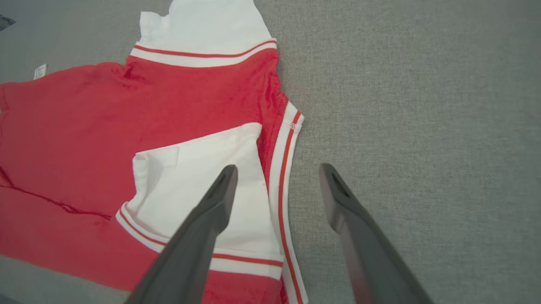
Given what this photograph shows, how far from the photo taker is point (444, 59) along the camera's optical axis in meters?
0.168

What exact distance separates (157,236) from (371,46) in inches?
9.98

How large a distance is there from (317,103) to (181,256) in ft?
0.509

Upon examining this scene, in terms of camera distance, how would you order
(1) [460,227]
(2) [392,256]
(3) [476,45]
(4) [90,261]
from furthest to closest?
(4) [90,261] → (3) [476,45] → (1) [460,227] → (2) [392,256]

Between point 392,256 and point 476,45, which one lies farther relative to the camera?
point 476,45

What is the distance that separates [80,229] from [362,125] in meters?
0.293

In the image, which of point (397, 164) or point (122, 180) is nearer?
point (397, 164)

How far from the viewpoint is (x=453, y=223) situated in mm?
144

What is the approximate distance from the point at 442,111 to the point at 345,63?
0.086m

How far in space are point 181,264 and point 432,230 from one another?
0.167m

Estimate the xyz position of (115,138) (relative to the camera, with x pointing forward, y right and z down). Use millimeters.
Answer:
(220, -165, -14)

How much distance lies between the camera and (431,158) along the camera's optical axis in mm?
154

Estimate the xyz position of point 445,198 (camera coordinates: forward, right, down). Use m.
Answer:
(0.147, 0.127, 0.034)

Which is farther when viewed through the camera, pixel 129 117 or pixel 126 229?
pixel 129 117

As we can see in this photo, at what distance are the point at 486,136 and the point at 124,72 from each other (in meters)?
0.344

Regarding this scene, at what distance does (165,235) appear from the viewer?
18.2 centimetres

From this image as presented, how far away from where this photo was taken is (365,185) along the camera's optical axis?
0.160 meters

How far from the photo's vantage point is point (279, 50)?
201mm

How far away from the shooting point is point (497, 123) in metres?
0.150

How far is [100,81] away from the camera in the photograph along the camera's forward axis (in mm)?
245

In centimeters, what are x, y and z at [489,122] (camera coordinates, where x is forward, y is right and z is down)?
(15.1, 16.7, -2.2)

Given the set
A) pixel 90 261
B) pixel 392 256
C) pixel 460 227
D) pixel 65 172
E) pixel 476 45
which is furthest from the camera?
pixel 65 172

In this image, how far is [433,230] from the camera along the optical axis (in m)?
0.145
